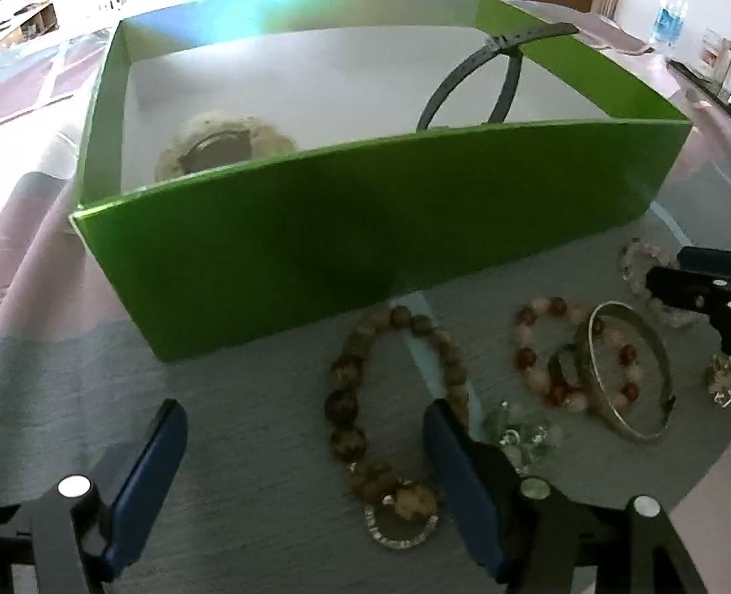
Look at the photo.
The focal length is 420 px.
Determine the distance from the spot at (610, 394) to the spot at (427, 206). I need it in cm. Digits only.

10.7

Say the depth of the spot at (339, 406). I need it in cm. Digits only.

12.7

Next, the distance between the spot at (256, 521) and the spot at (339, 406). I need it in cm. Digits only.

4.4

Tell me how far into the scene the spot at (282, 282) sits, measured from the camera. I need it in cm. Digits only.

12.4

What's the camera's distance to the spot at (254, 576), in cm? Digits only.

9.6

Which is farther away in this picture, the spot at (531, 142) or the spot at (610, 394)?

spot at (610, 394)

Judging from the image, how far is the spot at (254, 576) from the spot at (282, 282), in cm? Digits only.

8.9

